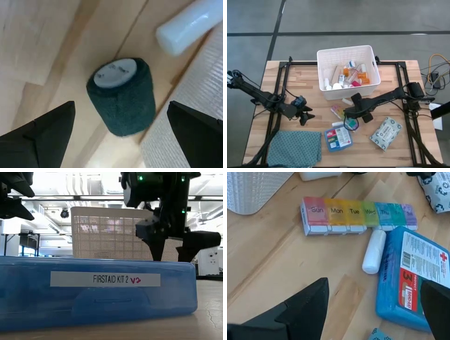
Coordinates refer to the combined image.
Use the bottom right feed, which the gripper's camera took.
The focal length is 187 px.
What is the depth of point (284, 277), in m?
0.24
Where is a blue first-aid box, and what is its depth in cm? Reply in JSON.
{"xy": [414, 280], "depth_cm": 28.7}
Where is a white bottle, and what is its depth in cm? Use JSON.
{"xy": [373, 251], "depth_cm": 29.9}
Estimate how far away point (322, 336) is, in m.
0.24
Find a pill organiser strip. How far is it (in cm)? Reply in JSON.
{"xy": [359, 216], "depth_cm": 31.2}
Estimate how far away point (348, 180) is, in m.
0.36
